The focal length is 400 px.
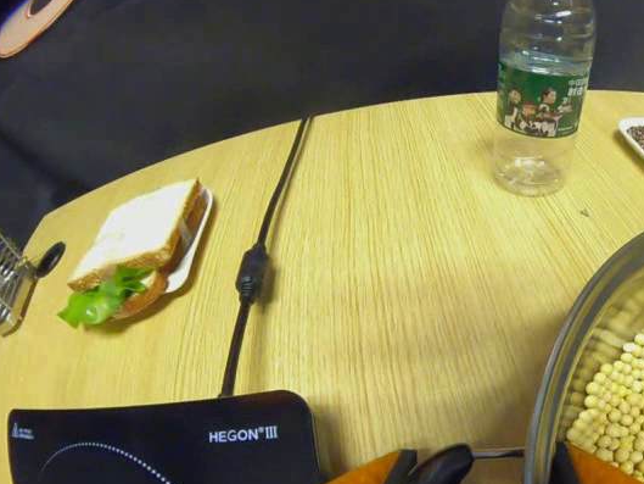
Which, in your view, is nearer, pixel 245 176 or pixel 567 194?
pixel 567 194

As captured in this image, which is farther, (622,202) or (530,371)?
(622,202)

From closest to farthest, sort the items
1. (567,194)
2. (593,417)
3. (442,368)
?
(593,417) → (442,368) → (567,194)

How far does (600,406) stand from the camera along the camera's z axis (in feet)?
0.385

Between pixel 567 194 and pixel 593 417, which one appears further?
pixel 567 194

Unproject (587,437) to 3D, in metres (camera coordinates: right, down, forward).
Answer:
(0.102, 0.092, 0.110)

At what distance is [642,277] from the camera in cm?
11.6

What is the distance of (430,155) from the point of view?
31.1 centimetres

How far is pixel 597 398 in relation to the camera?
4.74 inches

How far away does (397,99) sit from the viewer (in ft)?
1.416

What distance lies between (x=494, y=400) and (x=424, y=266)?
9.9cm

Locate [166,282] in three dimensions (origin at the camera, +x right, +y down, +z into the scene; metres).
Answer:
(-0.113, 0.027, 0.257)

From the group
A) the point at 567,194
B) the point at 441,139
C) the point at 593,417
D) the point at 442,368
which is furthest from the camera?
the point at 441,139

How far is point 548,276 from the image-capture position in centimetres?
18.8

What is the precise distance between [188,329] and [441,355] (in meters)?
0.160

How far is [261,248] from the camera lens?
0.238 meters

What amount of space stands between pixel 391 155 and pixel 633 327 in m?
0.249

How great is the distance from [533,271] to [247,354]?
0.569 feet

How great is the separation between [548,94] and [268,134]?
1.015 feet

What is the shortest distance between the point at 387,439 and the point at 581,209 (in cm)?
21.1

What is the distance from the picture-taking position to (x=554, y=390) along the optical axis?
0.303 ft

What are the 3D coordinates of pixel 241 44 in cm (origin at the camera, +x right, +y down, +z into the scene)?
(-11.8, -25.2, 38.8)

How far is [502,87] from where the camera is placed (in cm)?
21.4
